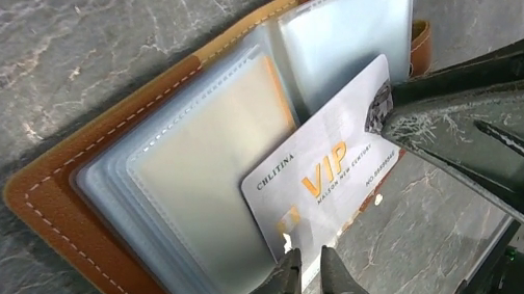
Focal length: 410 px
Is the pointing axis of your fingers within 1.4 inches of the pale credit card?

Yes.

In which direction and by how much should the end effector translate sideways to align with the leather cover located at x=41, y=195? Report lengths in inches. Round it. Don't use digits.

Two inches left.

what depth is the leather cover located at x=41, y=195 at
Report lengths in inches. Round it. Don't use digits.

Three inches.

